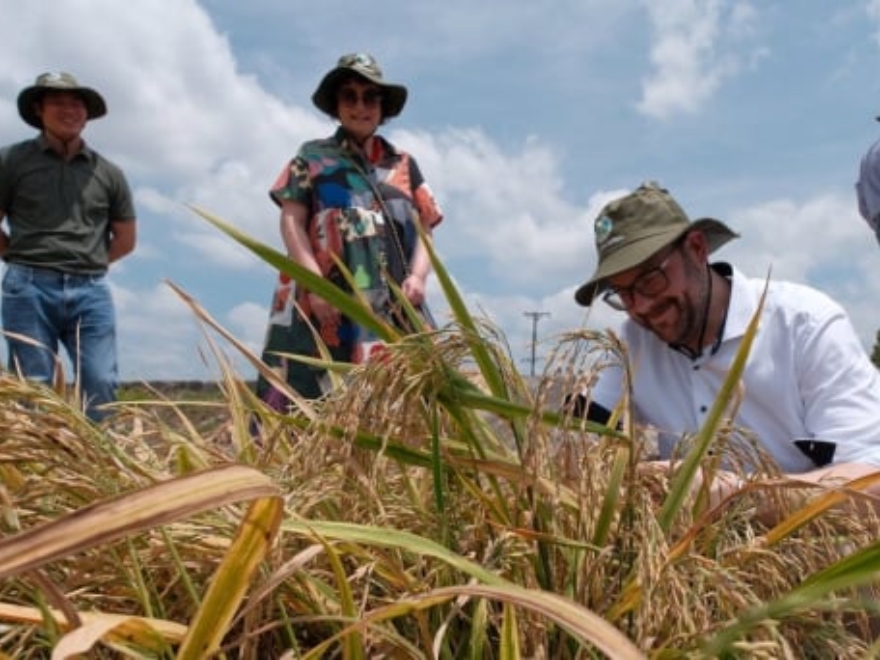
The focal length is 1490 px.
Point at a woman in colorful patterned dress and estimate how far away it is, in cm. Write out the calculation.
Location: (346, 224)
Opposite edges: (311, 398), (373, 58)
Apparent size = sqrt((373 - 311)^2 + (398 - 58)^2) = 346 px
True size: about 111.3 cm
Distance from the camera = focal length * true size / apparent size = 1490 * 111.3 / 346 = 479.3 cm
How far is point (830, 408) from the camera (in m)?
3.602
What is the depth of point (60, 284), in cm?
538.3
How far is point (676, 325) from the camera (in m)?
3.713
